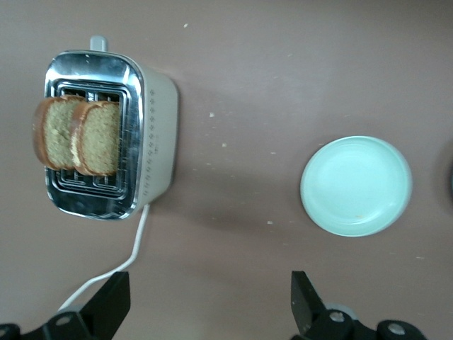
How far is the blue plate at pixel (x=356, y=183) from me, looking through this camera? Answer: 54.0 centimeters
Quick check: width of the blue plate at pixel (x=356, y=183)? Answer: 20.5 centimeters
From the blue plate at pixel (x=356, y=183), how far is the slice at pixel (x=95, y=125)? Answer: 47.3 centimeters
